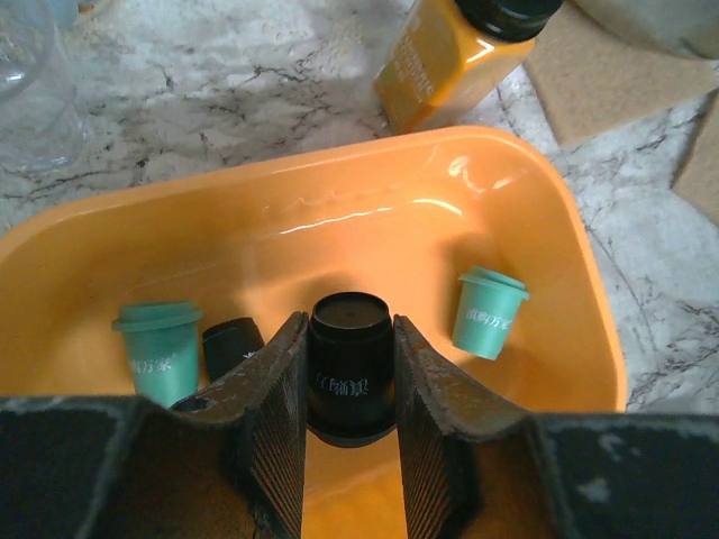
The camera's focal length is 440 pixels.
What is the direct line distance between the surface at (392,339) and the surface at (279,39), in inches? 7.6 inches
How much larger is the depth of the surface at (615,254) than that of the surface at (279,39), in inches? 1.7 inches
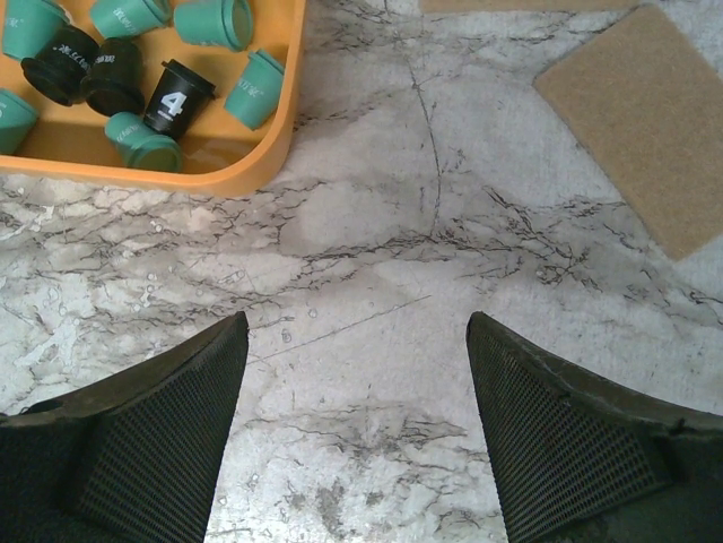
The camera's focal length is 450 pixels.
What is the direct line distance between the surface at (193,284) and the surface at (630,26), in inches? 13.3 inches
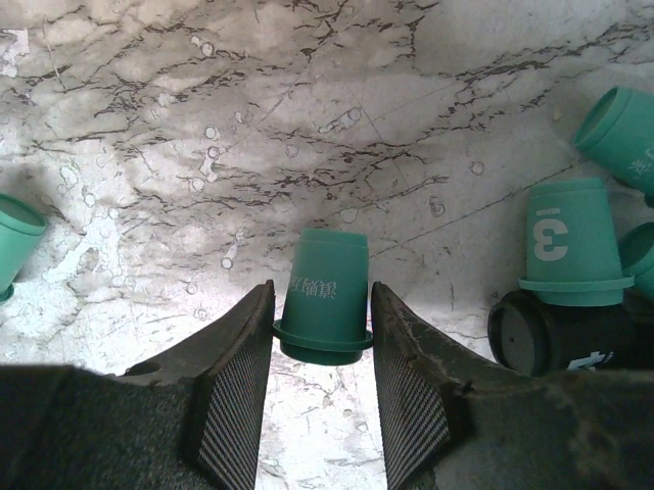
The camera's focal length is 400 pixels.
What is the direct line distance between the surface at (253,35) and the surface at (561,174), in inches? 5.3 inches
